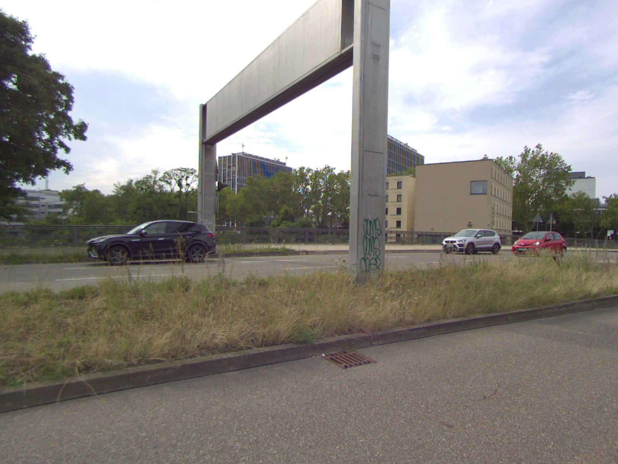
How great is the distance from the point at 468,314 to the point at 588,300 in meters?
3.88

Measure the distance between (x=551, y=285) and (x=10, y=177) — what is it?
1057 inches

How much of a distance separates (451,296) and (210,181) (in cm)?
1472

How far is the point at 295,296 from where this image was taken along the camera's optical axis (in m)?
6.41

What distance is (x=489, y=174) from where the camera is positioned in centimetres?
6509

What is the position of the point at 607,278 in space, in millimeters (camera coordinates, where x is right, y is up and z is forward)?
(7335, -1106, 9503)

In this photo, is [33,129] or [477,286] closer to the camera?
[477,286]

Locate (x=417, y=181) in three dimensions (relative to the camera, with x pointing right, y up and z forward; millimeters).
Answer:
(20034, 8882, 71377)

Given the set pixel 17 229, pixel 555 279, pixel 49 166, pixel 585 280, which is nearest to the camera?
pixel 555 279

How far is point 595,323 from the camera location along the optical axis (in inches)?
270

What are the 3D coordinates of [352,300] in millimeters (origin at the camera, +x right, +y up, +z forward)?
(714, -1075, 6361)

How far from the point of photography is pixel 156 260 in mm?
15184

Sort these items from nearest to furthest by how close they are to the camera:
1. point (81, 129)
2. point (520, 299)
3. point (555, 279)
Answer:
point (520, 299)
point (555, 279)
point (81, 129)

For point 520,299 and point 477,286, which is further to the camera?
point 477,286

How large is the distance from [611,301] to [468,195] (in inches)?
2414

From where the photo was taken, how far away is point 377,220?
8.51m

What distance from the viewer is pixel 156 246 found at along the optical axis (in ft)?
47.5

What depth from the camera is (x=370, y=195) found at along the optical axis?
8.31m

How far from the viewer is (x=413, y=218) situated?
235 feet

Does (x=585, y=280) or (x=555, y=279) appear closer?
(x=555, y=279)

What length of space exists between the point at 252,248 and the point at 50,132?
494 inches

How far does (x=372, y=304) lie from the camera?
564 centimetres

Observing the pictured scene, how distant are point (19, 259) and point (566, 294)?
1765cm
